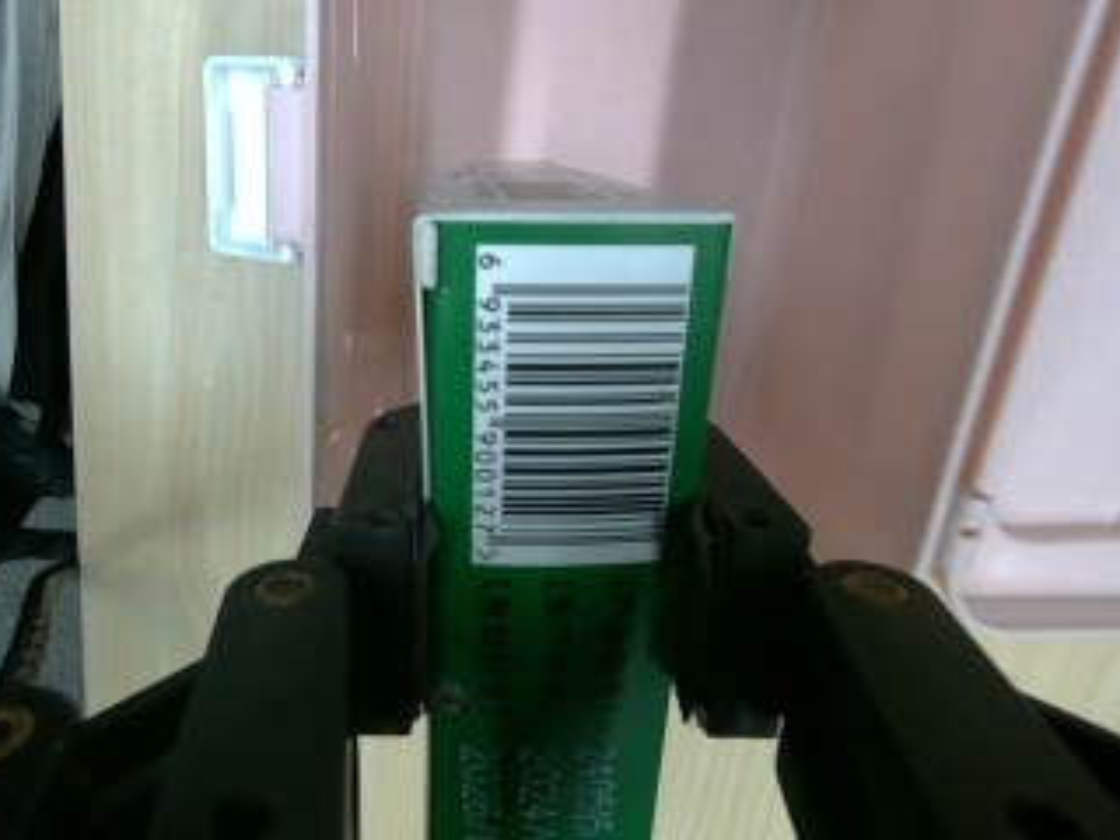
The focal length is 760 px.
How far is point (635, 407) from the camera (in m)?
0.079
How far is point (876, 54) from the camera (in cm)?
24.8
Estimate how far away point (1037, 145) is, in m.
0.163
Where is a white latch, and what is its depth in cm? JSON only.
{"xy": [260, 232], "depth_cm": 18.2}
